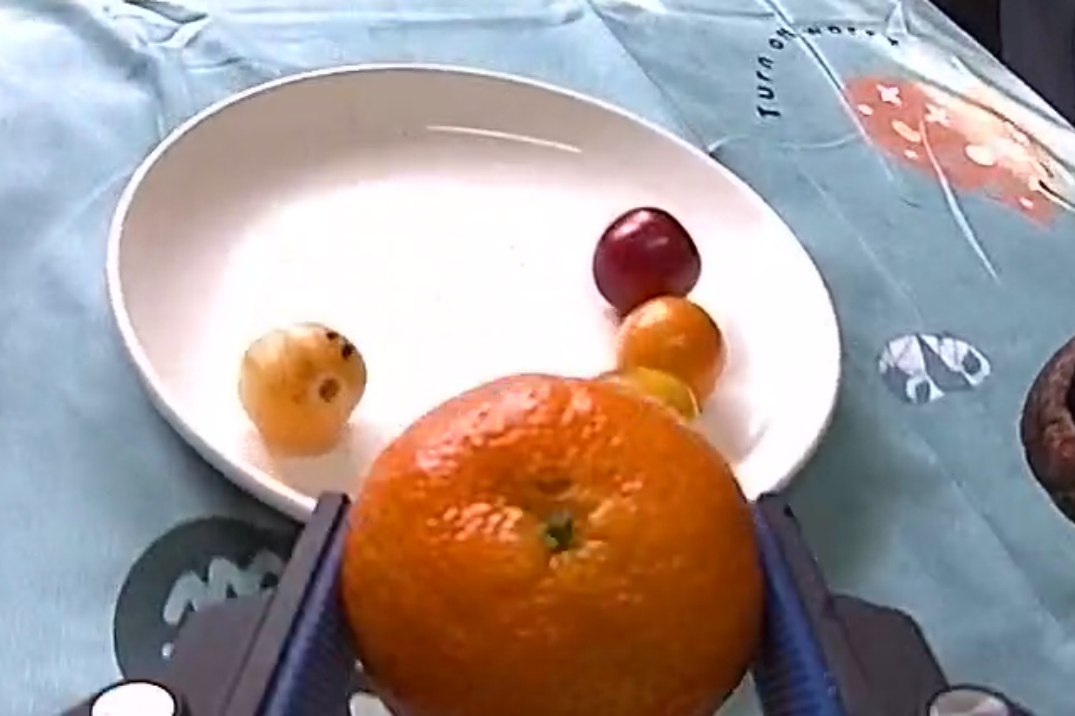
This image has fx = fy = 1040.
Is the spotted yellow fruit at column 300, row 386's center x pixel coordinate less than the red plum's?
Yes.
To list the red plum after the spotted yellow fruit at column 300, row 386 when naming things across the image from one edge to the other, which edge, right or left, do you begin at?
Left.
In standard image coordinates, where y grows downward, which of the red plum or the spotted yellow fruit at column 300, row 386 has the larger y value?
The spotted yellow fruit.
